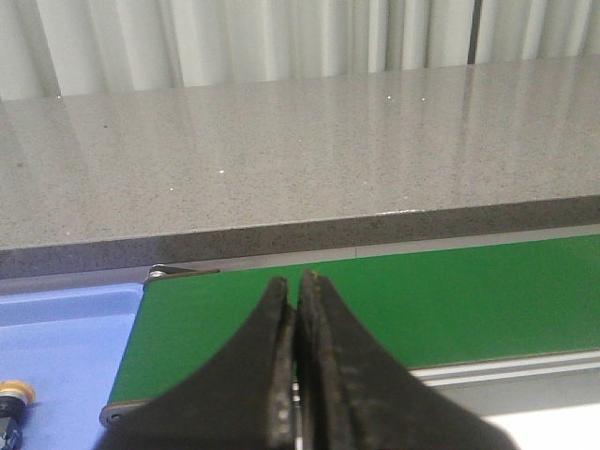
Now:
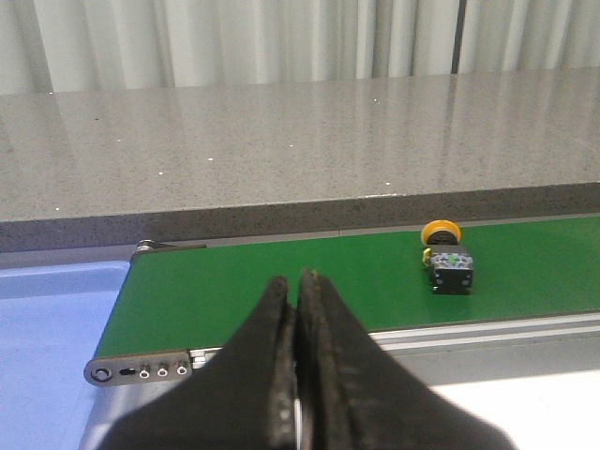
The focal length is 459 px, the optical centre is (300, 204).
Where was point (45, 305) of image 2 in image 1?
[60, 330]
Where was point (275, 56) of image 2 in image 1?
[284, 52]
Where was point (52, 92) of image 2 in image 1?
[59, 96]
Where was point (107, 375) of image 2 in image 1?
hidden
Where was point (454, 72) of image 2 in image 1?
[470, 62]
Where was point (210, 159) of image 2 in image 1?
[221, 172]
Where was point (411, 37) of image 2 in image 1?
[425, 28]
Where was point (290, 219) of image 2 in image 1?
[304, 238]
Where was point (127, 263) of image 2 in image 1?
[141, 288]
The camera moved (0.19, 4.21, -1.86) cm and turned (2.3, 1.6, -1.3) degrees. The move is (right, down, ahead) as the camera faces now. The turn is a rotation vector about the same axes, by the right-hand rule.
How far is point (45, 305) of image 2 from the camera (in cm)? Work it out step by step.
In image 1: (60, 330)
Lens distortion: small
Corrected for the turn = (60, 330) rotated by (-2.3, -1.6, 1.3) degrees = (37, 346)
Shift in y = 346 - 305 = 41 px
Pixels from centre = 346 - 204 = 142 px
Depth = (focal length * move down - pixels from centre * move ahead) / shift = (459 * 4.21 - 142 * (-1.86)) / 41 = (1932.39 - (-264.12)) / 41 = 2196.51 / 41 = 53.6 cm
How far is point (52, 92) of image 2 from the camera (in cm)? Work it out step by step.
In image 1: (59, 96)
Lens distortion: small
Corrected for the turn = (59, 96) rotated by (-2.3, -1.6, 1.3) degrees = (47, 108)
Shift in y = 108 - 92 = 16 px
Pixels from centre = 108 - 204 = -96 px
Depth = (focal length * move down - pixels from centre * move ahead) / shift = (459 * 4.21 - (-96) * (-1.86)) / 16 = (1932.39 - 178.56) / 16 = 1753.83 / 16 = 109.6 cm
